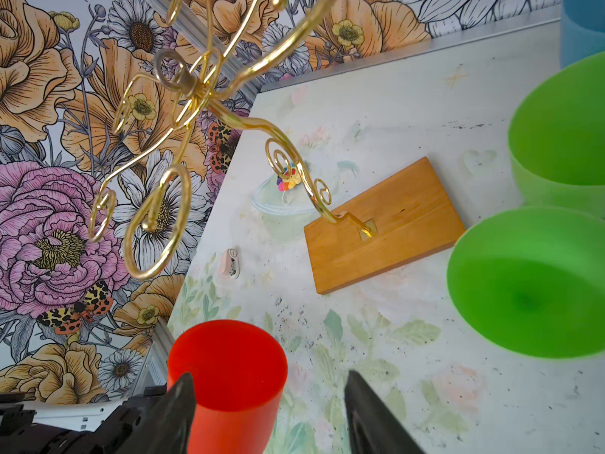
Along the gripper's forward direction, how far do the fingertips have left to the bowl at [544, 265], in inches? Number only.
3.4

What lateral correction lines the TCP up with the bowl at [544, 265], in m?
right by 0.193

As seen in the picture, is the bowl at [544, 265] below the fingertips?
no

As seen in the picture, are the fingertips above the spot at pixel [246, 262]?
no

